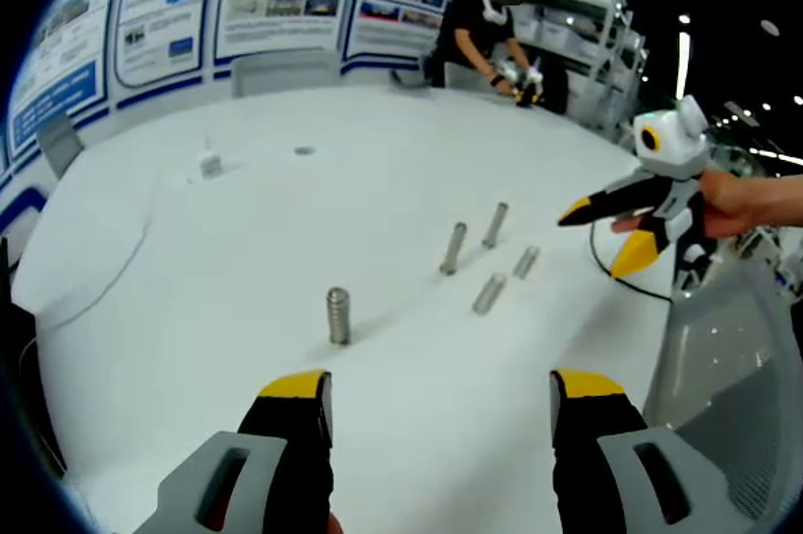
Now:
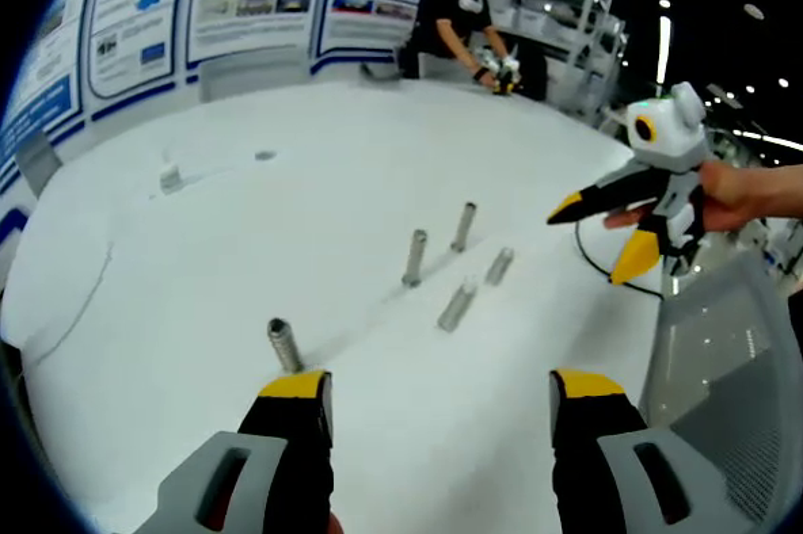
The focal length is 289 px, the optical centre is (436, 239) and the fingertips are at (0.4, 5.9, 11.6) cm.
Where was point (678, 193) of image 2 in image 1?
[678, 198]
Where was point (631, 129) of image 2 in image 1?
[638, 139]
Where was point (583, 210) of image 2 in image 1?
[592, 214]
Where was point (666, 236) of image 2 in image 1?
[664, 236]
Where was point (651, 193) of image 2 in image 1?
[657, 201]
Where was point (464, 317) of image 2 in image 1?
[495, 304]
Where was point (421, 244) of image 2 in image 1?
[461, 235]
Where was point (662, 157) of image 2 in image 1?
[665, 166]
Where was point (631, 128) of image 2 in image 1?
[638, 138]
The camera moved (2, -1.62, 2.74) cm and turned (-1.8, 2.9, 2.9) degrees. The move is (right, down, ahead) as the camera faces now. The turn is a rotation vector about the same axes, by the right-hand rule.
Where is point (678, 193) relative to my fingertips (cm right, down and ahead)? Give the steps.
Same point in image 1: (678, 198)
Lens distortion: too large to triangulate
Estimated depth ≈ 17.4 cm
Right of the camera ≈ 20.1 cm
Down from the camera ≈ -3.9 cm
Offset = (right, down, depth) − fingertips = (20.1, -3.9, 17.4) − (0.4, 5.9, 11.6) = (19.7, -9.8, 5.8) cm
If I closed now, would that point be between the fingertips? no
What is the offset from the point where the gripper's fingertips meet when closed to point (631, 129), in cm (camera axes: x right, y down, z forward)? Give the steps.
Same point in image 1: (638, 139)
Lens distortion: too large to triangulate
Estimated depth ≈ 21.5 cm
Right of the camera ≈ 18.6 cm
Down from the camera ≈ -10.6 cm
Offset = (right, down, depth) − fingertips = (18.6, -10.6, 21.5) − (0.4, 5.9, 11.6) = (18.2, -16.5, 9.9) cm
If I closed now, would that point be between the fingertips? no
